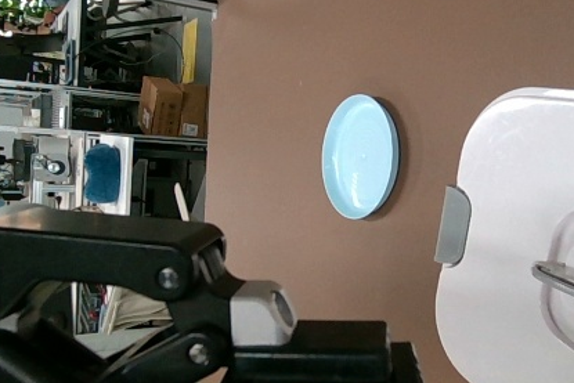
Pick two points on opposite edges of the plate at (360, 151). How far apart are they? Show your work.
Actual size ≈ 18.0 cm
Edges: (360, 94), (360, 217)
Size in the image = 217 - 94 = 123 px
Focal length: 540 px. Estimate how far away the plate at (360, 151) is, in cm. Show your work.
Distance from the camera = focal length · actual size / size in the image = 540 · 18.0 / 123 = 79.0 cm
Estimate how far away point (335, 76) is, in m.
0.881
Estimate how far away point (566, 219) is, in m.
0.357
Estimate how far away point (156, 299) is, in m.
0.138
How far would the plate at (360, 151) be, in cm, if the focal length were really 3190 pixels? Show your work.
Distance from the camera = focal length · actual size / size in the image = 3190 · 18.0 / 123 = 466.8 cm
